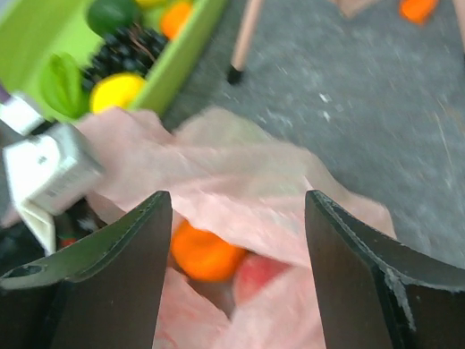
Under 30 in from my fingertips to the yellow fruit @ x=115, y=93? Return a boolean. True
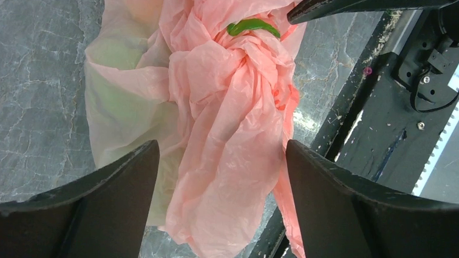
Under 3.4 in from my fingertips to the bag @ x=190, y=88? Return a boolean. True
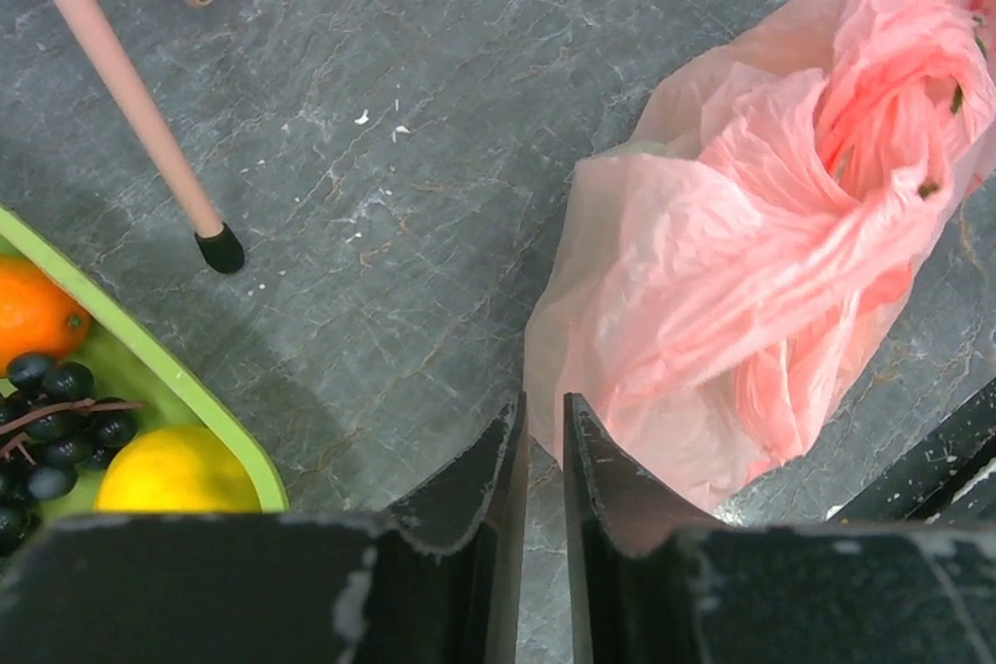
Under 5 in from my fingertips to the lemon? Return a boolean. False
